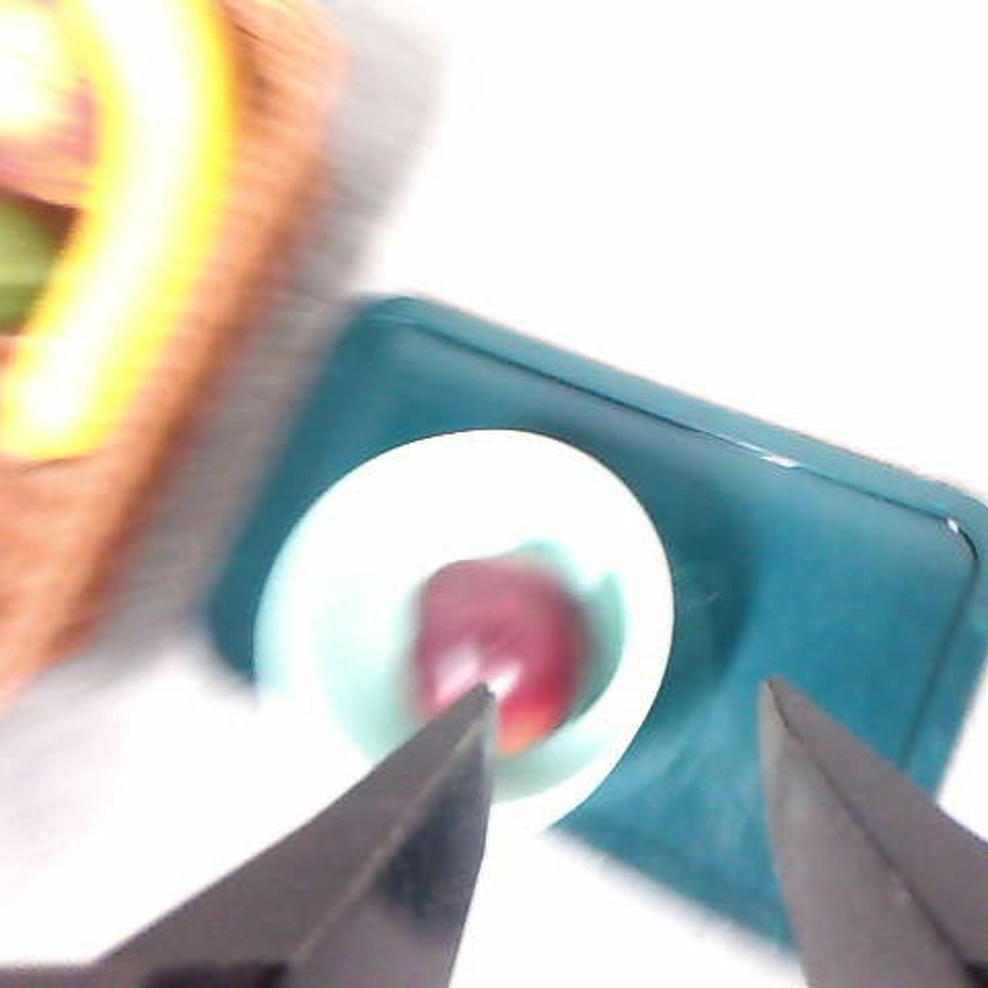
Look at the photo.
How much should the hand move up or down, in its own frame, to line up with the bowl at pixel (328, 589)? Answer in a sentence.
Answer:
Move 64 millimetres down.
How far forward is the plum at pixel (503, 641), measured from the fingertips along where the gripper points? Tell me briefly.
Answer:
134 millimetres or so.
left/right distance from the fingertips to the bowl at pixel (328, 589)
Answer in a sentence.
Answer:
It's 95 millimetres left.
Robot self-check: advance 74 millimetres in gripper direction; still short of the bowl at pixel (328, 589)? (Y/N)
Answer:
Y.
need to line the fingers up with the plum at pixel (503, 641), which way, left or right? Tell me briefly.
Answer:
Left, no doubt.
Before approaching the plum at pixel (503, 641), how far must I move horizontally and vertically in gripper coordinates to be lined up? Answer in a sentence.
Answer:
It's 36 millimetres left and 68 millimetres down.
